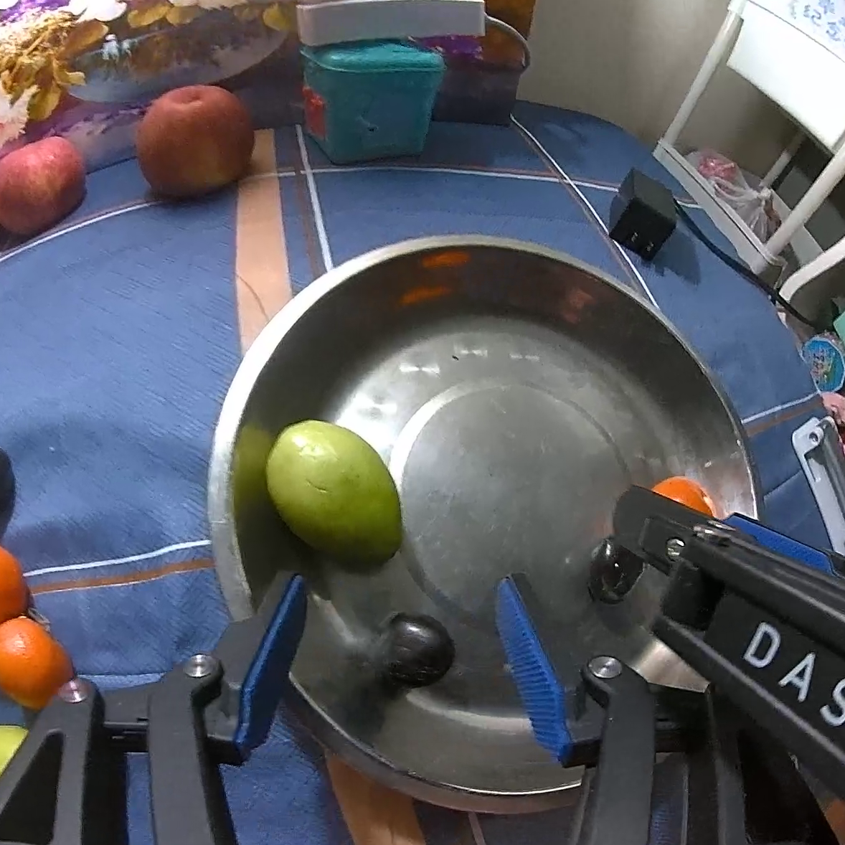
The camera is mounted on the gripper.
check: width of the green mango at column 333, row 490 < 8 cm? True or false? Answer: true
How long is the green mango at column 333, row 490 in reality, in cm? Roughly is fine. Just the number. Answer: 5
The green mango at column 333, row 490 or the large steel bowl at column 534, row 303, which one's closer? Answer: green mango
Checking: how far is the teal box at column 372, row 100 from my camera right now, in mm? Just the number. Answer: 197
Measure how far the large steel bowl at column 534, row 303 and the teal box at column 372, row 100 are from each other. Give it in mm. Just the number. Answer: 162
